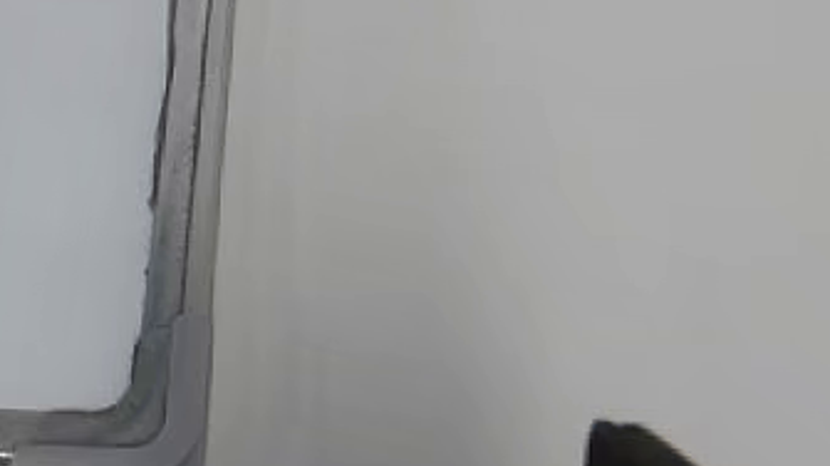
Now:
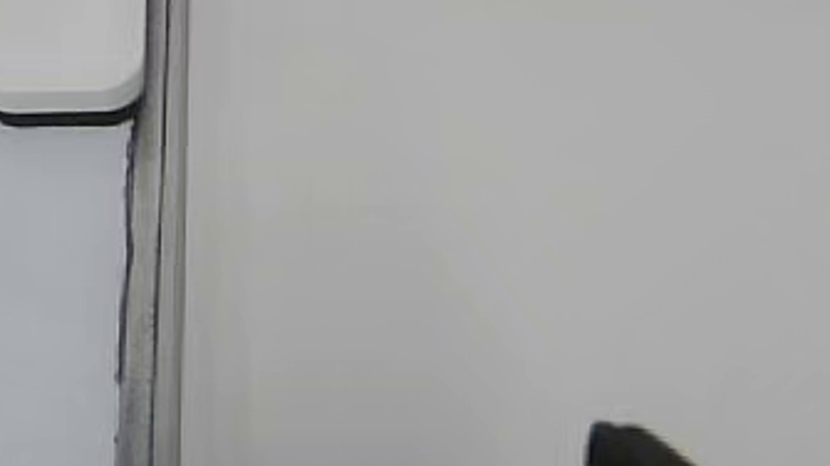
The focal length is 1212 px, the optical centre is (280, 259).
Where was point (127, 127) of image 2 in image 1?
out of view
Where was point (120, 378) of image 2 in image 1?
[153, 203]
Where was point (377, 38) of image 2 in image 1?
out of view
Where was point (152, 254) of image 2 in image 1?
[196, 65]
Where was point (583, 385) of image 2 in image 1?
[654, 251]
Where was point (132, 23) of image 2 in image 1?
out of view
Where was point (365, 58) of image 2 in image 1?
out of view
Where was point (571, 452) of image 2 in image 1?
[632, 323]
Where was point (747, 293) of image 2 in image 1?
out of view
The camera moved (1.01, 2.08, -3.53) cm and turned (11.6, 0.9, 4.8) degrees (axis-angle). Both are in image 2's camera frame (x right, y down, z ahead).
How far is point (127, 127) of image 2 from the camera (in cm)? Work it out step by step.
Same point in image 1: out of view, so can't triangulate
Estimated depth ≈ 44.2 cm
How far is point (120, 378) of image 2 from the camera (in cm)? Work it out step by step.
Same point in image 1: (153, 203)
Lens distortion: small
Corrected for the turn = (153, 203) rotated by (-11.6, -0.9, -4.8) degrees = (138, 462)
Shift in y = 462 - 378 = 84 px
Pixels from centre = 462 - 259 = 203 px
Depth = (focal length · move down - pixels from centre · move ahead) / shift = (1212 · 2.08 - 203 · (-3.53)) / 84 = (2520.96 - (-716.59)) / 84 = 3237.55 / 84 = 38.5 cm
